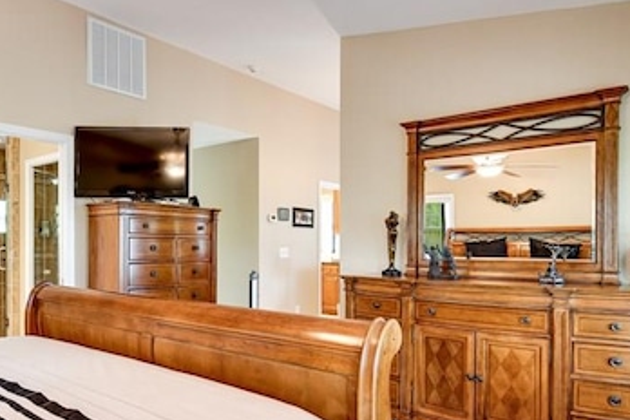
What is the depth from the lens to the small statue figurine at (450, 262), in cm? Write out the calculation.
Opposite edges: (445, 244), (451, 279)
Actual span across the line of sight ≈ 23.8 cm
Span in pixels = sqrt((451 - 445)^2 + (279 - 244)^2) = 36 px
Focal length ≈ 500 px
Depth = focal length * actual span / span in pixels = 500 * 23.8 / 36 = 330.6 cm
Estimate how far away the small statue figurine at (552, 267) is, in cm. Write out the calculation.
Opposite edges: (551, 244), (551, 285)
Actual span across the line of sight ≈ 24.5 cm
Span in pixels = 285 - 244 = 41 px
Depth = focal length * actual span / span in pixels = 500 * 24.5 / 41 = 298.8 cm
